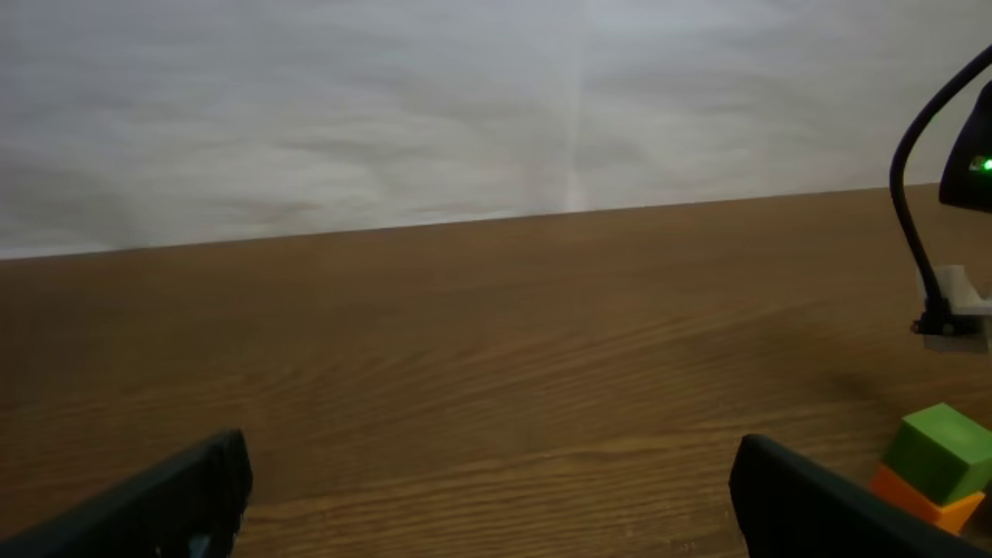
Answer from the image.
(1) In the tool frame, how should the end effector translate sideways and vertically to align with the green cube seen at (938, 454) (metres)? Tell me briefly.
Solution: The gripper should go 0.188 metres right and 0.088 metres down.
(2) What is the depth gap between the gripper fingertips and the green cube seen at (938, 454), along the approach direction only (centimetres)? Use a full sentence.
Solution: To be level with the green cube seen at (938, 454), the gripper must still advance 9.9 centimetres.
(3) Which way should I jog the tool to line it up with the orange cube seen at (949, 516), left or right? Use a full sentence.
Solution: The lateral correction needed for the orange cube seen at (949, 516) is to the right.
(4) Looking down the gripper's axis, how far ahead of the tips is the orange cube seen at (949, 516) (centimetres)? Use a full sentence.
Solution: Measured along the approach axis, the fingertips are short of the orange cube seen at (949, 516) by 9.4 centimetres.
